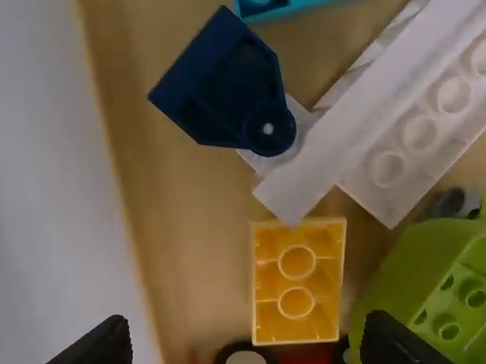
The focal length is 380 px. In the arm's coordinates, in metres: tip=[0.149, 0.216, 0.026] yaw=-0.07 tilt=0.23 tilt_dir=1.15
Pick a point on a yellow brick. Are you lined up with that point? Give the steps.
Yellow brick: pixel (297, 281)
Going straight down, the gripper lands at: (235, 244)
Error right in the image ≈ 0.022 m
Error up in the image ≈ -0.008 m
Image right, in the arm's axes = (cos(yaw), sin(yaw)) = (cos(-0.07), sin(-0.07)) = (0.998, -0.070)
Image up, in the arm's axes = (-sin(yaw), cos(yaw)) = (0.070, 0.998)
Move = error right · image right + error up · image up = 0.022 · (0.998, -0.070) + (-0.008) · (0.070, 0.998) = (0.021, -0.010) m
Target = tip + move = (0.149, 0.216) + (0.021, -0.010) = (0.170, 0.206) m
Length of the move = √(0.021² + (-0.010)²) = 0.023 m
Lined up (within 0.02 m)? 0.023 ≥ 0.02, so no
